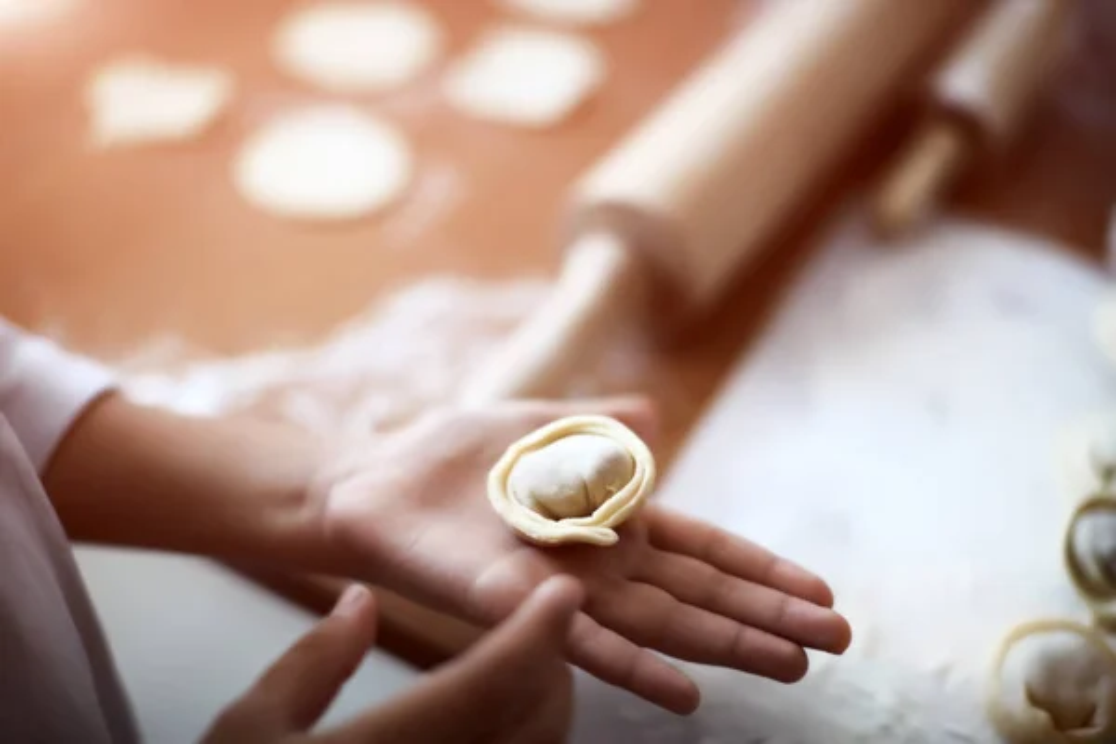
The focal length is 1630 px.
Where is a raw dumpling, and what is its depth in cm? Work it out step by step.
Location: (571, 480)
Endpoints: (491, 503), (653, 460)
Apparent size = sqrt((653 - 491)**2 + (503 - 460)**2) = 168 px
Real size ~ 4.8 cm
Distance from the camera = focal length * real size / apparent size = 1630 * 4.8 / 168 = 46.6 cm
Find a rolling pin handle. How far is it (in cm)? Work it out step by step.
Location: (566, 322)
Endpoints: (482, 404), (631, 250)
Apparent size = sqrt((631 - 482)**2 + (404 - 250)**2) = 214 px
Real size ~ 7.9 cm
Distance from the camera = focal length * real size / apparent size = 1630 * 7.9 / 214 = 60.2 cm
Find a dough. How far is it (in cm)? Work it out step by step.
Location: (324, 164)
Endpoints: (235, 168), (410, 159)
Apparent size = sqrt((410 - 235)**2 + (168 - 159)**2) = 175 px
Real size ~ 7.6 cm
Distance from the camera = focal length * real size / apparent size = 1630 * 7.6 / 175 = 70.8 cm
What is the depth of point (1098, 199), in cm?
70.6
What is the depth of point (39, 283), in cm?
65.1
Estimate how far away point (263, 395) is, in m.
0.621
